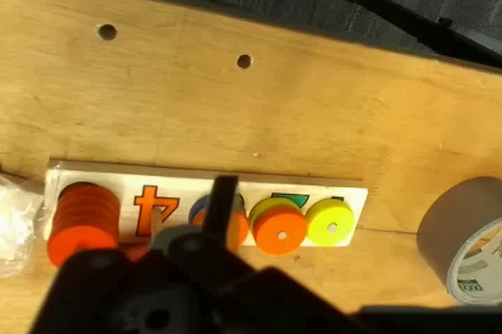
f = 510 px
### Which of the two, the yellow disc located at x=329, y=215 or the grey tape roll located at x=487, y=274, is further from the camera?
The grey tape roll

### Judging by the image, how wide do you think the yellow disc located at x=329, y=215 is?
3.5 cm

